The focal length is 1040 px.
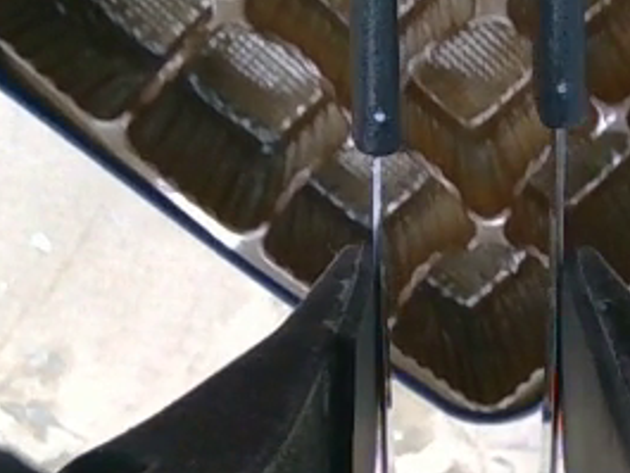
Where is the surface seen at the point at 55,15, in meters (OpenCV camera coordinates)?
(-0.064, -0.056, 0.270)

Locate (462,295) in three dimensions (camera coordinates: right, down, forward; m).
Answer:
(0.043, 0.017, 0.298)

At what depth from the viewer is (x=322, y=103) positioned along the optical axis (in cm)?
29.0

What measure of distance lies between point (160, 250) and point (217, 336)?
0.036 meters

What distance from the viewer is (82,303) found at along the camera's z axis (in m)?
0.348

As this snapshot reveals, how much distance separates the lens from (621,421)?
8.3 centimetres

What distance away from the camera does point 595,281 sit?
12.1cm

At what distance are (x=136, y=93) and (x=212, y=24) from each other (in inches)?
1.20

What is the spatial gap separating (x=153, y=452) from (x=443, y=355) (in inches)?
8.58

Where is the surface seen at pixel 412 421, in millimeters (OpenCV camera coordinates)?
(35, 64, 366)

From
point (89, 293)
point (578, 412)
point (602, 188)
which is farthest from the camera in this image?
point (89, 293)

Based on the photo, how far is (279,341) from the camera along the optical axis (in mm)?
108

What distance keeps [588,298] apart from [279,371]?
3.8 centimetres

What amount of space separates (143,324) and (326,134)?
102mm

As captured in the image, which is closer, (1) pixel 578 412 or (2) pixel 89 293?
(1) pixel 578 412

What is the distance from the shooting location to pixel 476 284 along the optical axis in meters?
0.297

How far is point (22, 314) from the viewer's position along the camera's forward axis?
0.353 metres

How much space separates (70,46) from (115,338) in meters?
0.119

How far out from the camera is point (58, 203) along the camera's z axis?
33.0 cm

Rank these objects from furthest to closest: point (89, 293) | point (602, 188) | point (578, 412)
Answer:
1. point (89, 293)
2. point (602, 188)
3. point (578, 412)

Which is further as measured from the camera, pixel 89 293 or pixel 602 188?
pixel 89 293

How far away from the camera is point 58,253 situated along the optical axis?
0.340 m
